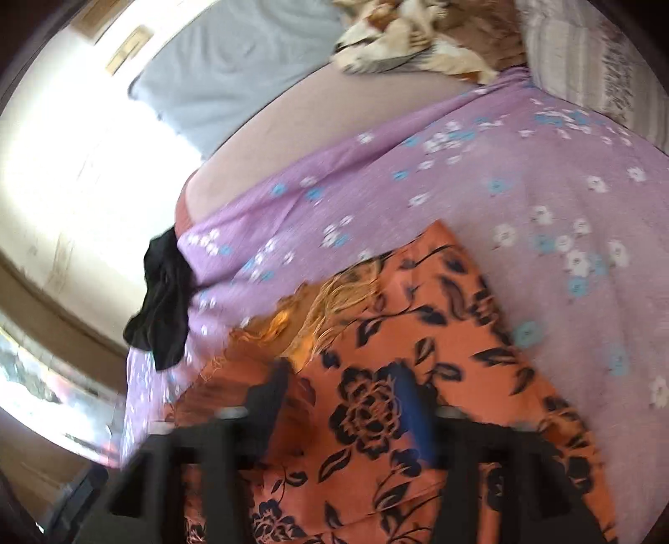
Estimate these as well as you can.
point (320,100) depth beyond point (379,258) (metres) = 0.091
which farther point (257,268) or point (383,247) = point (257,268)
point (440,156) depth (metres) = 0.304
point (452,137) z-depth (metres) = 0.305
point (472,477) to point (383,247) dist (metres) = 0.256
